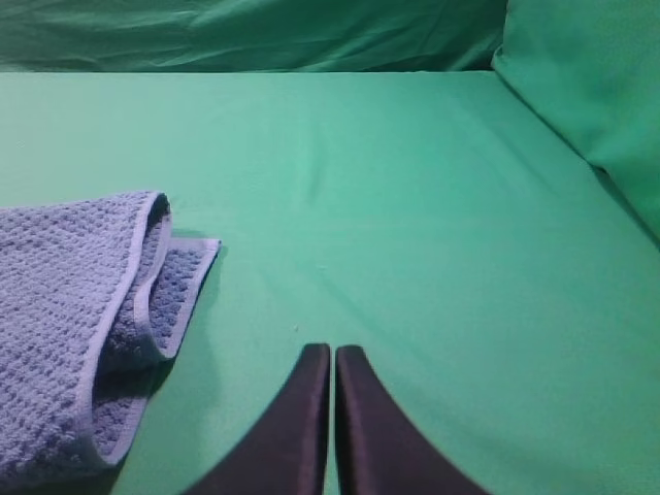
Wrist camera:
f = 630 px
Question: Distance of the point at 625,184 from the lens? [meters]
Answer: 0.479

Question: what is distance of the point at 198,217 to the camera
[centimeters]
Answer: 44.3

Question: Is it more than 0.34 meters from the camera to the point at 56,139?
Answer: yes

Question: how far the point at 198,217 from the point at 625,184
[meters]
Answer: 0.321

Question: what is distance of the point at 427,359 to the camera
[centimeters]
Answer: 33.2

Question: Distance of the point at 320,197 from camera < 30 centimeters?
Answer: no

